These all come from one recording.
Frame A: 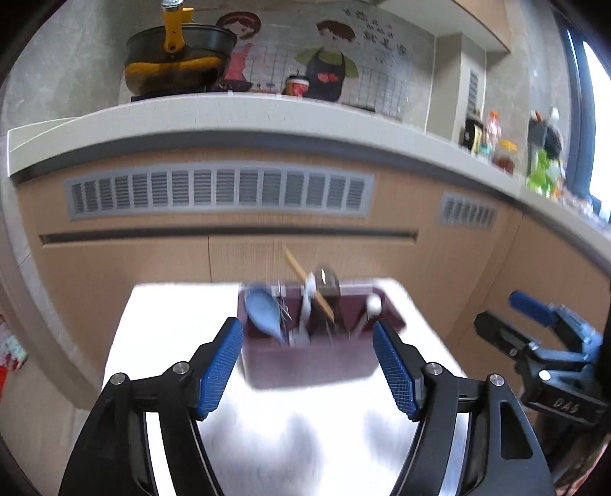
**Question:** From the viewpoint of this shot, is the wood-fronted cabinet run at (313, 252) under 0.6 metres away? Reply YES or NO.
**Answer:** YES

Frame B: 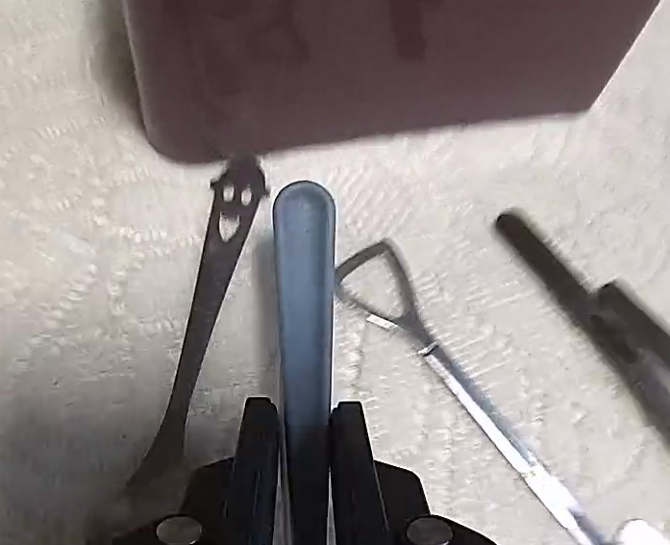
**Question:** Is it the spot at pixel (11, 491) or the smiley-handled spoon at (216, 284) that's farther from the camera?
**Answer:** the smiley-handled spoon at (216, 284)

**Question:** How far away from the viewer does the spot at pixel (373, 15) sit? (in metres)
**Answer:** 0.145 metres

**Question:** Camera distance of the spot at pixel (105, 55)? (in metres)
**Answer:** 0.197 metres

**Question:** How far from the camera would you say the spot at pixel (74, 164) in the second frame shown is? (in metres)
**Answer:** 0.172 metres

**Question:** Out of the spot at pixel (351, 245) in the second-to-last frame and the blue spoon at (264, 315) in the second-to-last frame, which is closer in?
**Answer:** the blue spoon at (264, 315) in the second-to-last frame

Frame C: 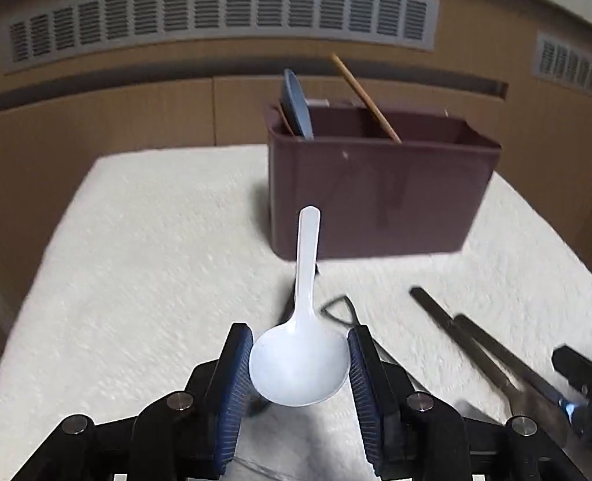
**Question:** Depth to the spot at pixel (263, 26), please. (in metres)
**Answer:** 0.371 metres

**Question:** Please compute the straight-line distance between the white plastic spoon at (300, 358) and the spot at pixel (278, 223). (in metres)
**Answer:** 0.149 metres

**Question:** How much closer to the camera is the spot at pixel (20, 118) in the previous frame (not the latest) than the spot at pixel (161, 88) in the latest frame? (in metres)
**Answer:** 0.223 metres

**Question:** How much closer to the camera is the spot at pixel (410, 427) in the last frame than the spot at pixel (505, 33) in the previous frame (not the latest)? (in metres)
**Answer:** 0.095 metres

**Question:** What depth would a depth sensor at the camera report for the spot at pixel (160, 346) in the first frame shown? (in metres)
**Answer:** 0.279 metres

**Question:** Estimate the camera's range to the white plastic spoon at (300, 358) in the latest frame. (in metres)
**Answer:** 0.131 metres

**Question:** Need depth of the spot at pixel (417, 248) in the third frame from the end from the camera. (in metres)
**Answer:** 0.515 metres

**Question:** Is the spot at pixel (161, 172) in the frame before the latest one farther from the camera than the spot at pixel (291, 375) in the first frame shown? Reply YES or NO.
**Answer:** NO

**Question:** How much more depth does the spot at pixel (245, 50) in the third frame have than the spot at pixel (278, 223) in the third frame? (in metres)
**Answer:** 0.118 metres

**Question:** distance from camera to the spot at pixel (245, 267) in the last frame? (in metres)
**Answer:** 0.276 metres

